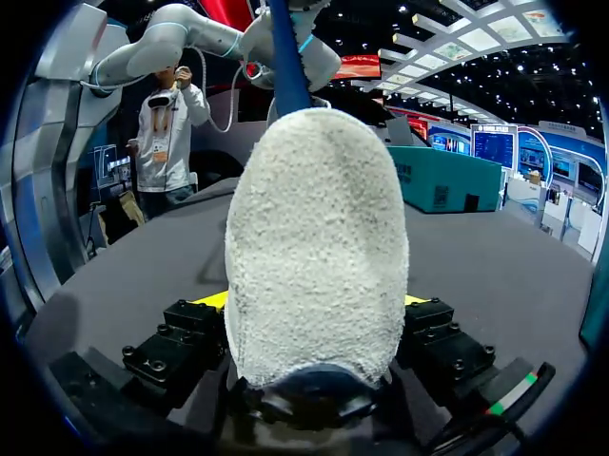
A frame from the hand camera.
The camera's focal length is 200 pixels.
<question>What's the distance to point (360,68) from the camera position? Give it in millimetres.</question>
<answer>3861 mm</answer>
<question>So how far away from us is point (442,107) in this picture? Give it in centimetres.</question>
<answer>482.7 cm</answer>
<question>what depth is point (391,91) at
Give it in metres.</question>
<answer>4.749 m</answer>
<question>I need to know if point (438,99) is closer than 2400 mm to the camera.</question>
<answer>no</answer>
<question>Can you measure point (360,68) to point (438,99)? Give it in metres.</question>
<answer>3.086 m</answer>
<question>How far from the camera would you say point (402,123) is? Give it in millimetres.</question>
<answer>736 mm</answer>
